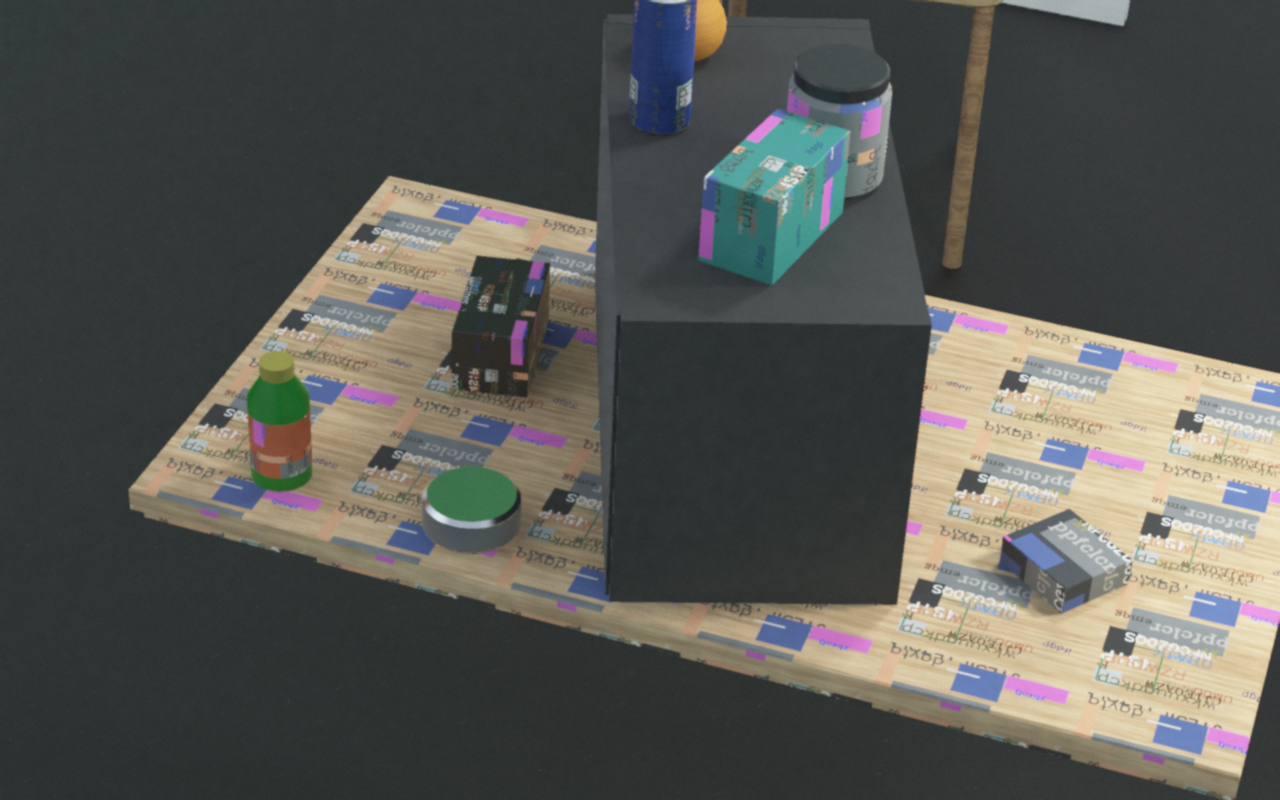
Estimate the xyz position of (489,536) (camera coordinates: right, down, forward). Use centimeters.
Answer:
(-12.8, 11.6, 231.7)

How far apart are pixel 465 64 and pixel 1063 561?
2.36m

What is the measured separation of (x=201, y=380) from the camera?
3732mm

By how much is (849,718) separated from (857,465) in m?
1.08

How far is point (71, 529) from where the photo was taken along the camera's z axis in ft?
11.36

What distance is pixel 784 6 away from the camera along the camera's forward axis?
4673mm

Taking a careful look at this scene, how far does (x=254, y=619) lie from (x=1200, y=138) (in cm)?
184.4

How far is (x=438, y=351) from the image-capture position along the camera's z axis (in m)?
2.57

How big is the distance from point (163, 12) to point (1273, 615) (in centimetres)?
275.5

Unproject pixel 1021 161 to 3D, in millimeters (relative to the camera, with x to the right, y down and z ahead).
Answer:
(599, -374, 4287)

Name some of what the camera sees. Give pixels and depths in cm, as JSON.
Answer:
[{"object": "bottle", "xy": [279, 425], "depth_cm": 234.5}]

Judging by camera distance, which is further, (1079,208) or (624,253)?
(1079,208)

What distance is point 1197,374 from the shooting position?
8.486 ft

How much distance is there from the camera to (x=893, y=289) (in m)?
2.17

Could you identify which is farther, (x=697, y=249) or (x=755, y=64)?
(x=755, y=64)

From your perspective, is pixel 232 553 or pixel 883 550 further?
pixel 232 553

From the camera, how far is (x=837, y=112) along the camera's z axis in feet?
7.28

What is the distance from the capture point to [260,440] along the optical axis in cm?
235.9
